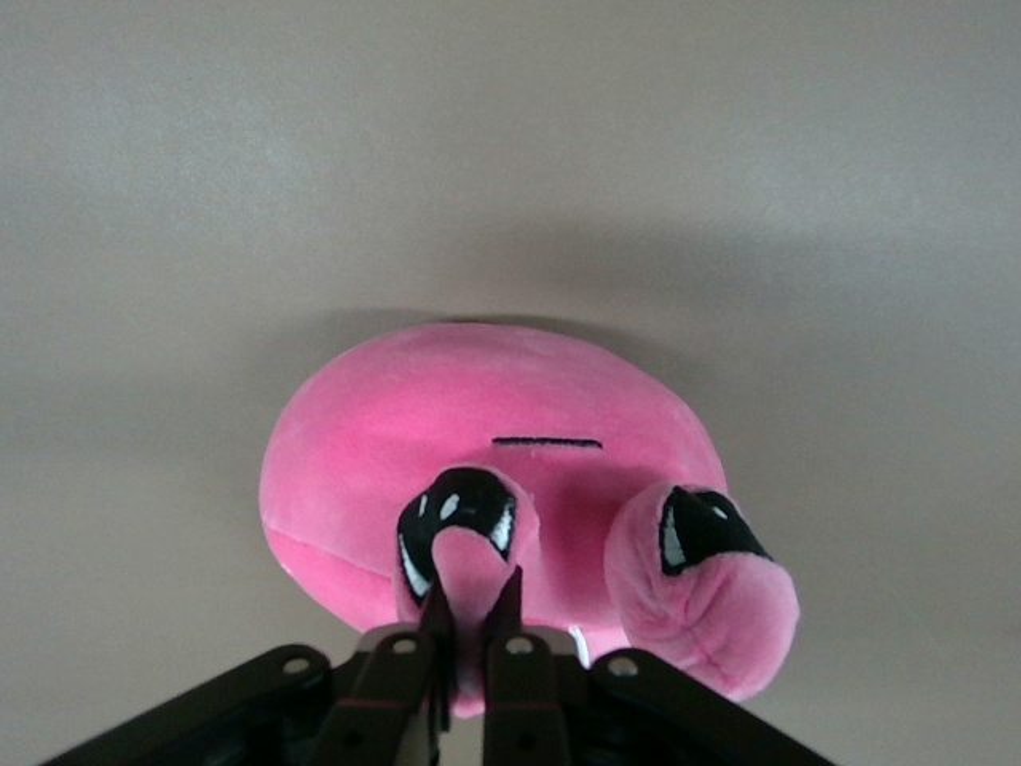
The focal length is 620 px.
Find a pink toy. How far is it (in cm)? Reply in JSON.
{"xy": [449, 501], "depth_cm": 15.5}
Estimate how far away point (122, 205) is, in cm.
27.5
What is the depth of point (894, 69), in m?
0.290
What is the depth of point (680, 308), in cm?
31.3
